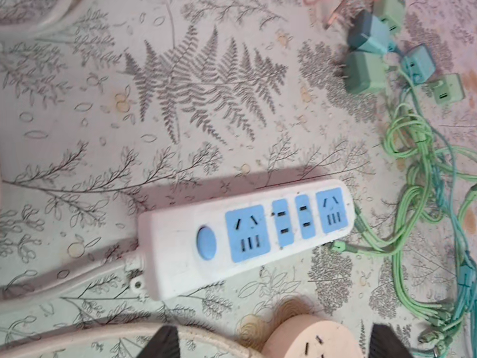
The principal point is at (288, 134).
Where does the plug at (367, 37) lie, in mm, relative to the point between the gripper's closed fingertips? Use camera axes x right, y down, z forward. [110, -179, 302]
Work out the vector from the gripper's fingertips to the blue button, giving x, y, z in mm along the camera axes x right, y down, z forward. [-46, 1, 128]
